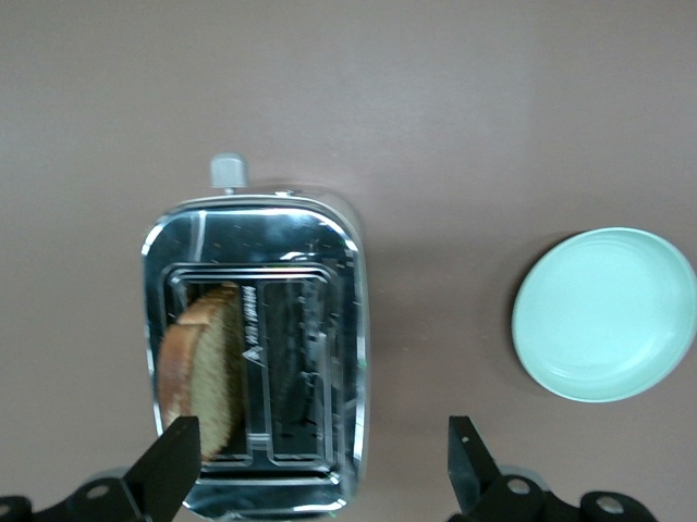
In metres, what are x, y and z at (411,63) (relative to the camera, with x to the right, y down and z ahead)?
(0.059, -0.203, 0.422)

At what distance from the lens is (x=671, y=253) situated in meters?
0.441

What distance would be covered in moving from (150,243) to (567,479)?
21.43 inches

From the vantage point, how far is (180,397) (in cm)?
24.7

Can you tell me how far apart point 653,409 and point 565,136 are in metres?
0.341

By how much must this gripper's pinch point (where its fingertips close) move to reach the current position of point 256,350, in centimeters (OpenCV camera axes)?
(-5.6, -0.3, 12.8)

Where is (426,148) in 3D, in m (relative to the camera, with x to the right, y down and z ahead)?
(0.077, -0.122, 0.439)

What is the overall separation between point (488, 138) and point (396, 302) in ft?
0.655

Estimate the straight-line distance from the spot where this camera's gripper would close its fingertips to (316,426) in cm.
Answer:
16.1

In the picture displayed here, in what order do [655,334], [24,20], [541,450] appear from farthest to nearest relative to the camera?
1. [541,450]
2. [655,334]
3. [24,20]

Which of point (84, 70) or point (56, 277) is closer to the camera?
point (84, 70)

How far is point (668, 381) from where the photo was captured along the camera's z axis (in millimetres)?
491

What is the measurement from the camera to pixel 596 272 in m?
0.459

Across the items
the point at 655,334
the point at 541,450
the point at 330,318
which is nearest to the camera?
the point at 330,318

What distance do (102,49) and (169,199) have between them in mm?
160

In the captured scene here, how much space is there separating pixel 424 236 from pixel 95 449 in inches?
18.62

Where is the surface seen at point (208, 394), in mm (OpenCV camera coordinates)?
(-95, 85, 278)

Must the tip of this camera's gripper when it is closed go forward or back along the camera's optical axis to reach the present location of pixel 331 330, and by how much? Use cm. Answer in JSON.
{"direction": "forward", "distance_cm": 13.0}

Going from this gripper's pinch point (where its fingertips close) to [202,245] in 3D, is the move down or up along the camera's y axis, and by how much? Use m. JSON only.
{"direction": "up", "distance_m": 0.076}

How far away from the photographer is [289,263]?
0.916 ft

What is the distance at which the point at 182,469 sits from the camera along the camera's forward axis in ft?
0.442

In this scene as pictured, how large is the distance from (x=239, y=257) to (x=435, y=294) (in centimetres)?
25.8

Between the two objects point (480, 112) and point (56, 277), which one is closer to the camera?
point (480, 112)

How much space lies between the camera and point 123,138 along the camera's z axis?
0.438 m

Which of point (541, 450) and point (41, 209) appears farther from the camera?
point (541, 450)

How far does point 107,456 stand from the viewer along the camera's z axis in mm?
514

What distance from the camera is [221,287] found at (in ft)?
0.998
